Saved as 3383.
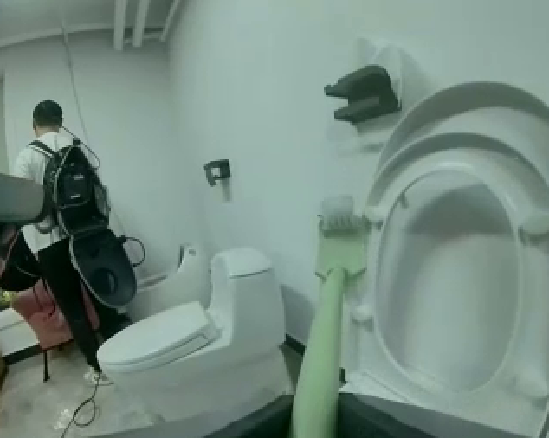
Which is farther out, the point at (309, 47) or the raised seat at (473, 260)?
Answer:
the point at (309, 47)
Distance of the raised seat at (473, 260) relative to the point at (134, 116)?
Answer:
265.7 cm
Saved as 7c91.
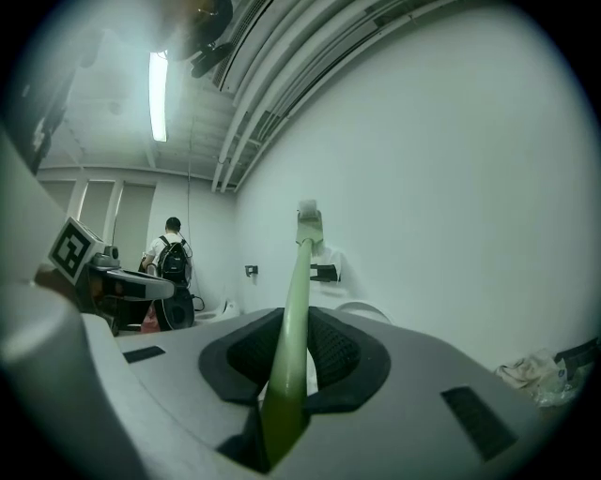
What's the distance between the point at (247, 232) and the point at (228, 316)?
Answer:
113.1 cm
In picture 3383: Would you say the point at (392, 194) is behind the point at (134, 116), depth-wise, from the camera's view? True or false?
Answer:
false
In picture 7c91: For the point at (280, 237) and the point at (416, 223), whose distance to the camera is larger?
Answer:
the point at (280, 237)
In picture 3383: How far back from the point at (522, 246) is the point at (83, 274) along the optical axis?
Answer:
112.7 cm
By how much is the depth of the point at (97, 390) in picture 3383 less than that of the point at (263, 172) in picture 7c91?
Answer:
43.1 cm
